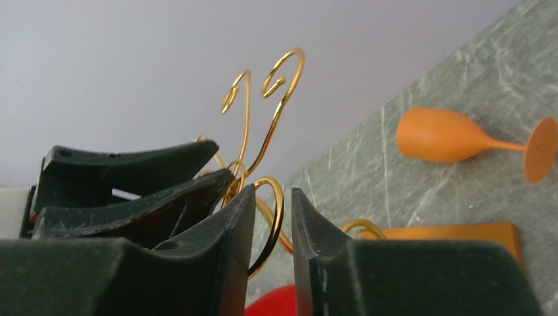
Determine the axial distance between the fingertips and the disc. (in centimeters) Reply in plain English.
That'd be 13cm.

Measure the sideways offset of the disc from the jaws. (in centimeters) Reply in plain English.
About 29cm to the right.

